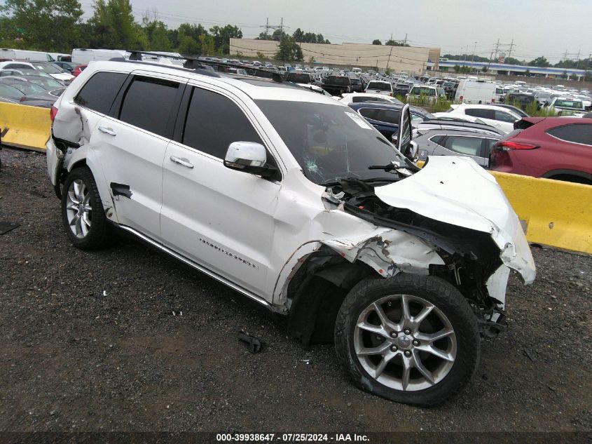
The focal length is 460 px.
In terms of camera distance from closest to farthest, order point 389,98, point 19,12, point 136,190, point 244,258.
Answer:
point 244,258
point 136,190
point 389,98
point 19,12

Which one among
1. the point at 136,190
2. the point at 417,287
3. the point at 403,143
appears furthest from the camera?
the point at 403,143

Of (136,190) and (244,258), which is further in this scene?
(136,190)

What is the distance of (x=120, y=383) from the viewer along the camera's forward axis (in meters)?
2.88

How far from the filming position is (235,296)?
3463 millimetres

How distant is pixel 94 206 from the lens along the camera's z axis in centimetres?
429

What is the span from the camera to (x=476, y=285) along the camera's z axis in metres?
2.94

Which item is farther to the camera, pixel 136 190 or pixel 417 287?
pixel 136 190

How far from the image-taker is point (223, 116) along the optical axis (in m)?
3.56

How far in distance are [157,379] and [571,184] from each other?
212 inches

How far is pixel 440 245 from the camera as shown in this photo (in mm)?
2686

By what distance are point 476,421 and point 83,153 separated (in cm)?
403

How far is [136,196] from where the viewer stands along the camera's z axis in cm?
398

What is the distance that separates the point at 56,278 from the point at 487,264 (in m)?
3.57

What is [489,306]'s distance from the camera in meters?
3.06

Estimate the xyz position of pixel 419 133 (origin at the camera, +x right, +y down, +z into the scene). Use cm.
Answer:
(258, -185, 960)

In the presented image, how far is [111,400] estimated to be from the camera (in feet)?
8.95

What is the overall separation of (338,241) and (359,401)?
101cm

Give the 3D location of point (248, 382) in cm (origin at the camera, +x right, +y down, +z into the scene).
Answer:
(-31, 104, 298)

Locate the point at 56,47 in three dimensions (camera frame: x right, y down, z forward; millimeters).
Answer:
(-28505, -20754, 54531)

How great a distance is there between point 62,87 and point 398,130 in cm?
1430

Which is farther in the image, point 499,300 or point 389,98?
point 389,98

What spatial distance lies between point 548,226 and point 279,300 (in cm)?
430
